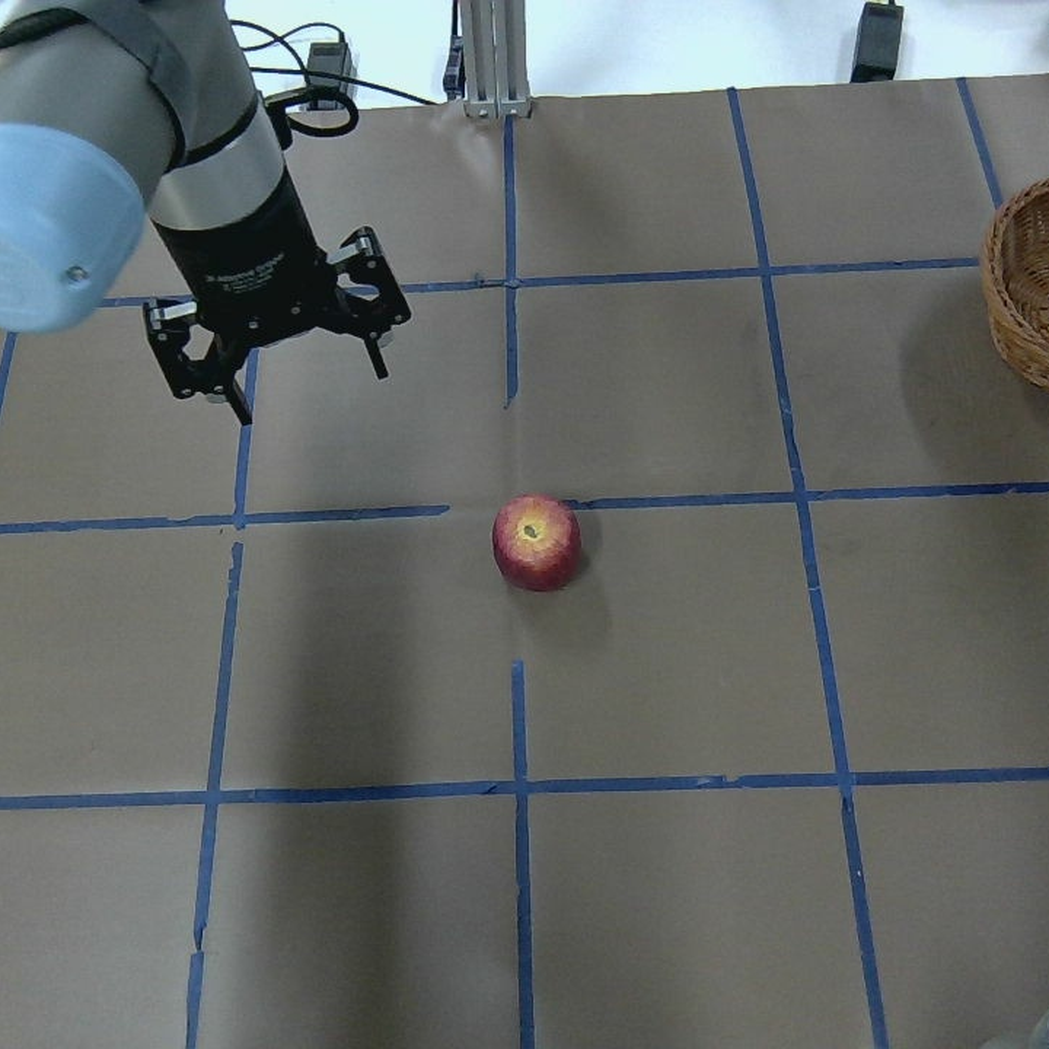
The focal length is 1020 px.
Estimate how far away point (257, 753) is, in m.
0.806
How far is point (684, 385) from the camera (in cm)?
92.4
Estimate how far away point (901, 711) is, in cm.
79.6
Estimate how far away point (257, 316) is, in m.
0.580
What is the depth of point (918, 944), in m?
0.723
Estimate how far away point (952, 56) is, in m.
1.175
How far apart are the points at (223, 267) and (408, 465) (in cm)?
39.8
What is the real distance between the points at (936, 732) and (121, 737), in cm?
64.3
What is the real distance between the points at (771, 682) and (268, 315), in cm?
48.2
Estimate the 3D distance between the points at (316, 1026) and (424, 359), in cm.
56.3
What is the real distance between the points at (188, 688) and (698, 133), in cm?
73.7
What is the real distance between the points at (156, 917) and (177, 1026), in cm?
7.8
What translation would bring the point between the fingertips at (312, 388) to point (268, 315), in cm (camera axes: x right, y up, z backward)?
-1.1, 3.2, 7.8
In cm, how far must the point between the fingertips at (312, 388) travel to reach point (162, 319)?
11.7
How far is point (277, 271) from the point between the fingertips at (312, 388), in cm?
13.7
